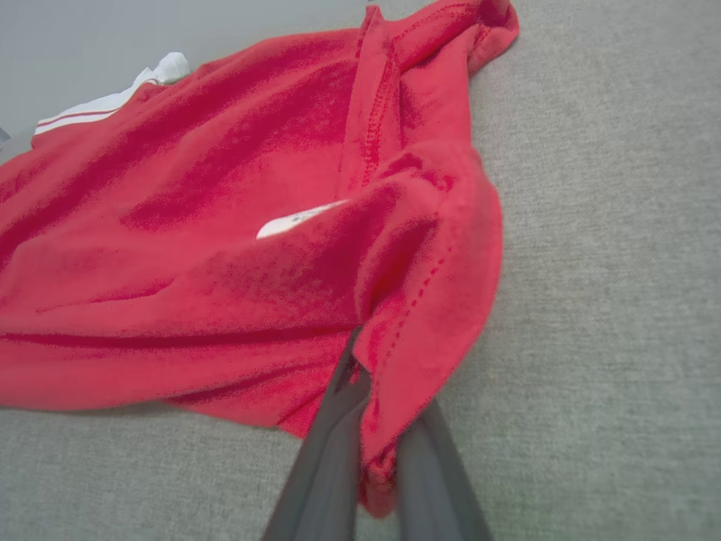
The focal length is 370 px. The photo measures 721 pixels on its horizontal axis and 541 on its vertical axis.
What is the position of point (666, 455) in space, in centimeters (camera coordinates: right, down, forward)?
(7.1, 4.3, 7.8)

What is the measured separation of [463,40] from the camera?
178mm

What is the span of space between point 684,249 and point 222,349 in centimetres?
14.8

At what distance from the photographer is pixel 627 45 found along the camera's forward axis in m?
0.164

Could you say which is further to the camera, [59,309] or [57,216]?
[57,216]

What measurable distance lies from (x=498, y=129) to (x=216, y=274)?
12.3 centimetres

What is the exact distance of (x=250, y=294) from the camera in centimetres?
12.3

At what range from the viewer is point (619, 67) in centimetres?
15.6

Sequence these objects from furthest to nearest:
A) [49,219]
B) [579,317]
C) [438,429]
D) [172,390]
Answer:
1. [49,219]
2. [172,390]
3. [579,317]
4. [438,429]

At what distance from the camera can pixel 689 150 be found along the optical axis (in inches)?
4.74

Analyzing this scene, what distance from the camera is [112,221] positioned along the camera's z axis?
0.190m

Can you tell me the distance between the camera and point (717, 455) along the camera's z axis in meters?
0.075

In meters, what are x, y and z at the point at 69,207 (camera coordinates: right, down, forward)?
(-0.171, -0.037, 0.222)

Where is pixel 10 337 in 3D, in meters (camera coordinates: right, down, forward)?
(-0.159, 0.030, 0.165)

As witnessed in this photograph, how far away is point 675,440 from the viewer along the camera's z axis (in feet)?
0.260

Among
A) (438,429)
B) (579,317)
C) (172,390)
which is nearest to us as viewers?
(438,429)

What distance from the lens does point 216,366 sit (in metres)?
0.125

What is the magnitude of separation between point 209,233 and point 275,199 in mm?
34

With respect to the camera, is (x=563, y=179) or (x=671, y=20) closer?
(x=563, y=179)

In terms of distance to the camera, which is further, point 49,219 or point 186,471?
point 49,219

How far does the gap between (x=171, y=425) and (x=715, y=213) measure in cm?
18.6

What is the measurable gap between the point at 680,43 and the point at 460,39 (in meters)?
0.094

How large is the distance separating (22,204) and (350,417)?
0.902 ft
